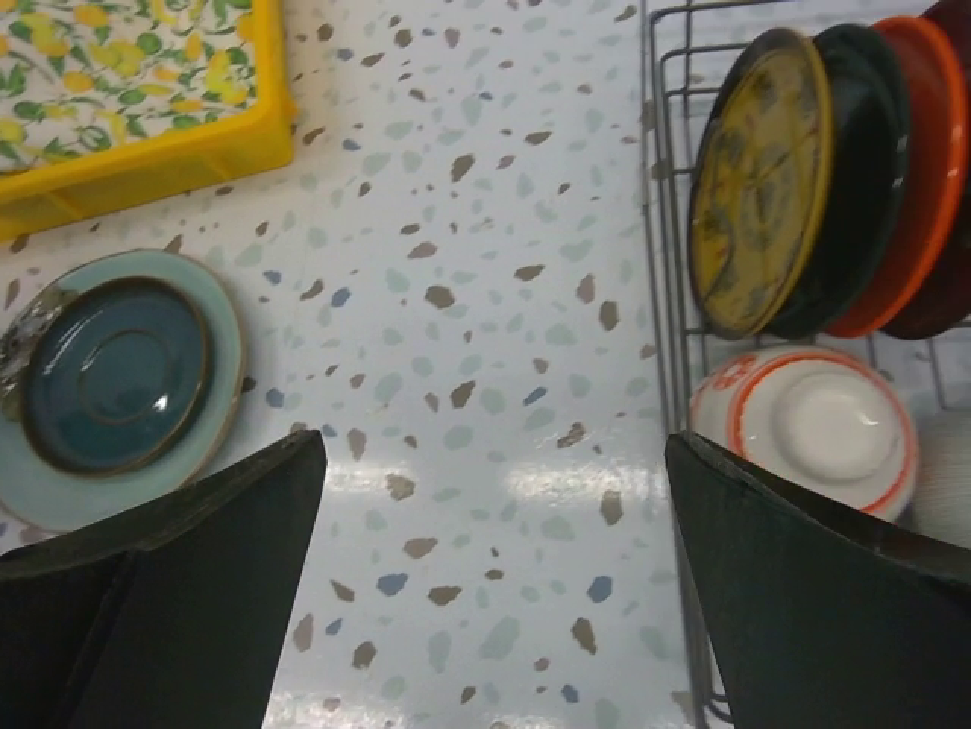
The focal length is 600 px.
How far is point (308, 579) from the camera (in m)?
0.358
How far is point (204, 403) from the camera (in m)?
0.383
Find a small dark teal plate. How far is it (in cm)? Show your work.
Location: (116, 375)
Opposite edges: (50, 463), (183, 294)
Span in pixels = sqrt((183 - 50)**2 + (463 - 294)**2) = 215 px
True span ~ 13.9 cm
Depth = focal length * true span / span in pixels = 600 * 13.9 / 215 = 38.8 cm
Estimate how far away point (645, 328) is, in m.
0.373
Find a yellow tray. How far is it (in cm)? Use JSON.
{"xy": [41, 198], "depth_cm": 43.2}
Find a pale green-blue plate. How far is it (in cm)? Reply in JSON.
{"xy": [52, 500], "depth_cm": 38.1}
